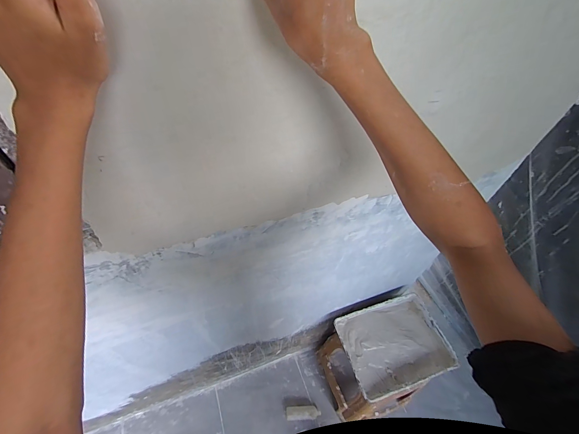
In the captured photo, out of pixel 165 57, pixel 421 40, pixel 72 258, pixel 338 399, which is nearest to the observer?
pixel 72 258

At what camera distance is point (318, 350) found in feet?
4.48

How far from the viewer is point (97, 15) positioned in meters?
0.18

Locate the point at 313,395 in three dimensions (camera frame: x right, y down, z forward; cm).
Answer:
(10.7, 80.8, 124.5)

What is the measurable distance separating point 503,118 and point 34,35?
674 millimetres

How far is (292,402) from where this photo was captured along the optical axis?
1.24 meters

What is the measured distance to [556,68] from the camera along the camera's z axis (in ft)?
1.52

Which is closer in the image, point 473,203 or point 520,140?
point 473,203

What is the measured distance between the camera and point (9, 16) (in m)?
0.16

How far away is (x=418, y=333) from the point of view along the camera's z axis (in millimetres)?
985

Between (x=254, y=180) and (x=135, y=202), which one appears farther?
(x=254, y=180)

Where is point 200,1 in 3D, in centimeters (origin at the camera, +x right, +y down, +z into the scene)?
(-7.5, -18.3, 23.4)

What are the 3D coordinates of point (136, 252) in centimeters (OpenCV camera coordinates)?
(-23.9, 5.6, 43.1)

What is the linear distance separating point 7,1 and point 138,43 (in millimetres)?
92

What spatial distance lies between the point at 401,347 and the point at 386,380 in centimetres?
12.8

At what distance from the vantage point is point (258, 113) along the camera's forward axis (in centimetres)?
33.2

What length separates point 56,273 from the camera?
200 millimetres

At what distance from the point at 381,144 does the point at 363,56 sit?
77 mm

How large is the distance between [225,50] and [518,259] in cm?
107.6

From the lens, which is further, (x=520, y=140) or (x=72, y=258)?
(x=520, y=140)

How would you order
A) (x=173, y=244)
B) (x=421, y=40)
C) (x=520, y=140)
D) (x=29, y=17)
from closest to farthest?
(x=29, y=17), (x=421, y=40), (x=173, y=244), (x=520, y=140)

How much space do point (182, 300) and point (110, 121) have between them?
42.5 cm

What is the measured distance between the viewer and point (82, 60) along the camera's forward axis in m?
0.19
